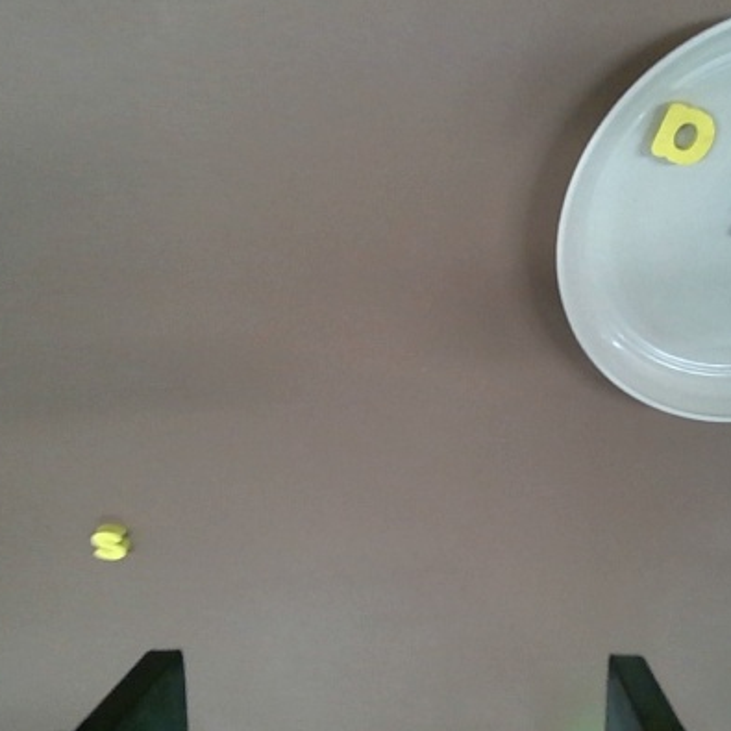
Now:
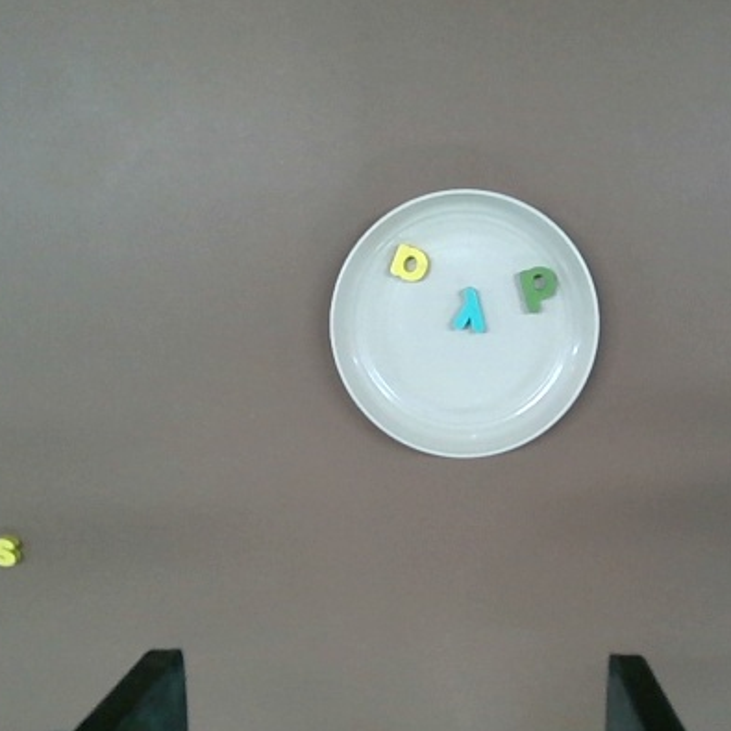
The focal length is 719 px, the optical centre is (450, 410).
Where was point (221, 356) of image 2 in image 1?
[375, 291]
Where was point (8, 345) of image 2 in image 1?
[57, 292]
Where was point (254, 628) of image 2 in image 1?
[431, 610]
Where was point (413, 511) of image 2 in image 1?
[646, 478]
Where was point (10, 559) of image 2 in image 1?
[117, 552]
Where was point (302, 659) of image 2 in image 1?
[491, 638]
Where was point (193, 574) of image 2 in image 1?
[351, 559]
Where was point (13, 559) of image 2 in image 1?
[122, 552]
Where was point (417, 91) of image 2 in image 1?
out of view
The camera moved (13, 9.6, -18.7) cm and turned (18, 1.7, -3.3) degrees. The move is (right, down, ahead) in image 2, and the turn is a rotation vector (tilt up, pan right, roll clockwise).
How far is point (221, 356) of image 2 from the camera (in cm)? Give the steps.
Match in image 1: (375, 291)
Lens distortion: small
Corrected for the turn = (375, 291) rotated by (-18, -1.7, 3.3) degrees = (354, 514)
Parallax in y = 514 - 356 = 158 px
Pixels from centre = 514 - 410 = 104 px
Depth = (focal length * move down - pixels from centre * move ahead) / parallax = (719 * 9.6 - 104 * (-18.7)) / 158 = (6902.4 - (-1944.8)) / 158 = 8847.2 / 158 = 56.0 cm
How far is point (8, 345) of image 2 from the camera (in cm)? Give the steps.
Match in image 1: (57, 292)
Lens distortion: small
Corrected for the turn = (57, 292) rotated by (-18, -1.7, 3.3) degrees = (33, 496)
Parallax in y = 496 - 345 = 151 px
Pixels from centre = 496 - 410 = 86 px
Depth = (focal length * move down - pixels from centre * move ahead) / parallax = (719 * 9.6 - 86 * (-18.7)) / 151 = (6902.4 - (-1608.2)) / 151 = 8510.6 / 151 = 56.4 cm
